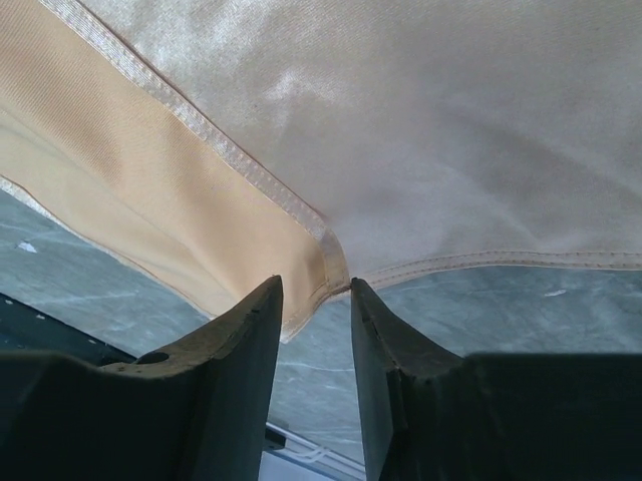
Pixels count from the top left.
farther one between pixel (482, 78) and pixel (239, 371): pixel (482, 78)
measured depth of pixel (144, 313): 24.4 centimeters
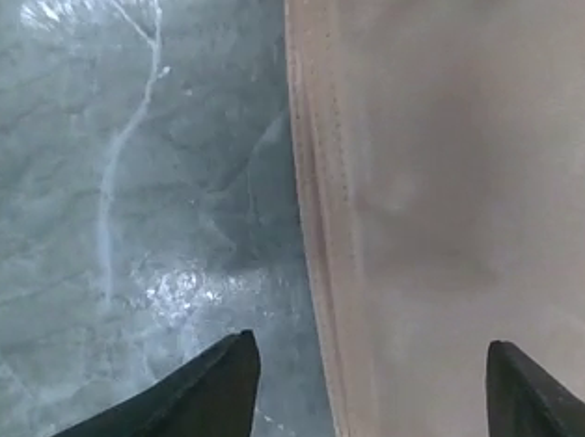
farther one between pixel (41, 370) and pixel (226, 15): pixel (41, 370)
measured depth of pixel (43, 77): 17.9 centimeters
